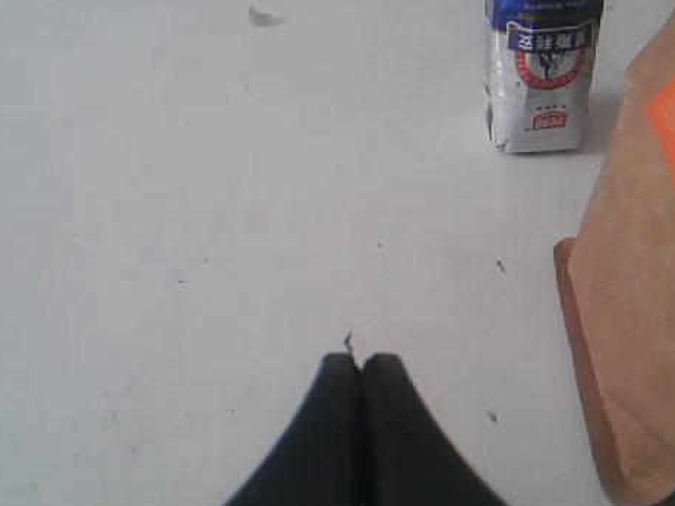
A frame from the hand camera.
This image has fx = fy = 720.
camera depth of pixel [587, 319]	10.5 in.
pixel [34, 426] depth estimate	10.6 in.
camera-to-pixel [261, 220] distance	13.5 in.
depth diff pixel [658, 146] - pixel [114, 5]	-12.4 in.
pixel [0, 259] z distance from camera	13.2 in.
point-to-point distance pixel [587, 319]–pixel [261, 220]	6.1 in.
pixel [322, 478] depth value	3.2 in.
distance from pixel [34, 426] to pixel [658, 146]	9.2 in.
